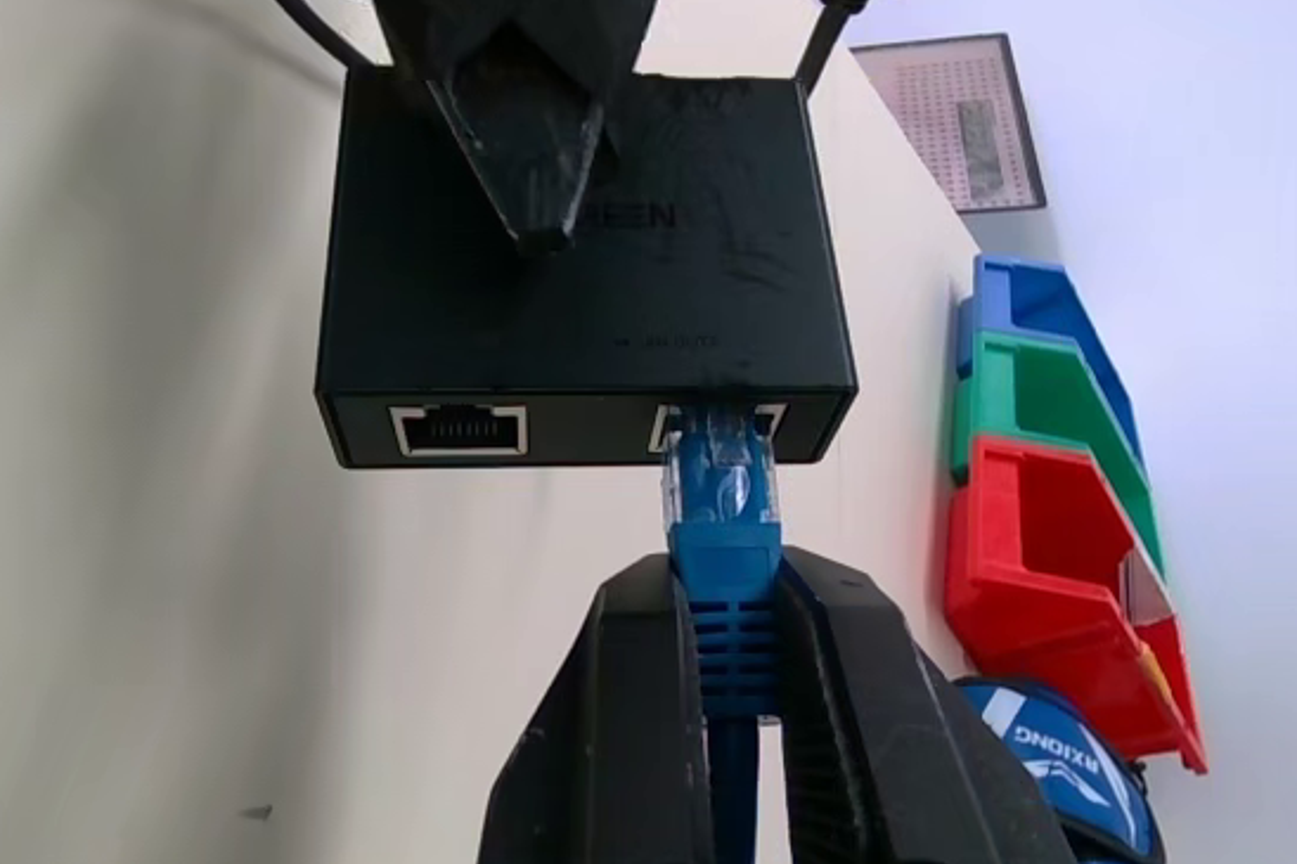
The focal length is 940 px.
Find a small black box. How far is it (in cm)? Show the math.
Position in the image: (469, 353)
Edge pixels: (330, 268), (834, 268)
Span in the image = 834 - 330 = 504 px
Physical span ≈ 6.0 cm
Distance from the camera = focal length · physical span / span in the image = 940 · 6.0 / 504 = 11.2 cm
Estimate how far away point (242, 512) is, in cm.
19.5
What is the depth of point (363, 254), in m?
0.106
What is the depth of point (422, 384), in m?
0.102
